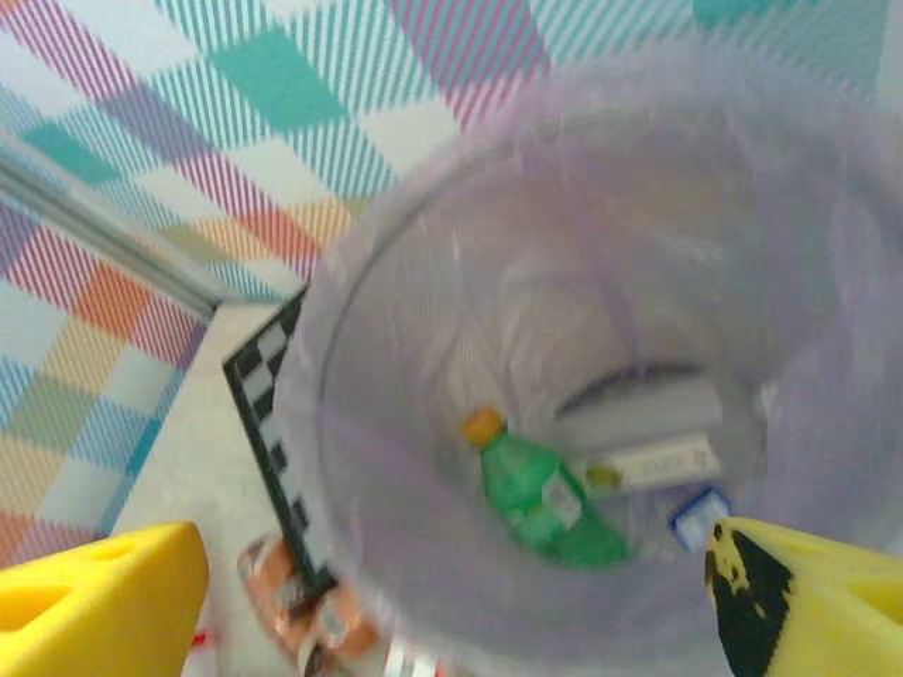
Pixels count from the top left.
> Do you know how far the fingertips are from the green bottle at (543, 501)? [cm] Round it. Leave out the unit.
30
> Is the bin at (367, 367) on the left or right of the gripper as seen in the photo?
left
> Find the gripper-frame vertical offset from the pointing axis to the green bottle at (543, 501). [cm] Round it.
19 down
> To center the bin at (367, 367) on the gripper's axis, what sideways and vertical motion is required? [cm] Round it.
5 left / 8 down
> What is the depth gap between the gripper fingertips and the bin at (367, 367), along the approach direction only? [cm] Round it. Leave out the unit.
21
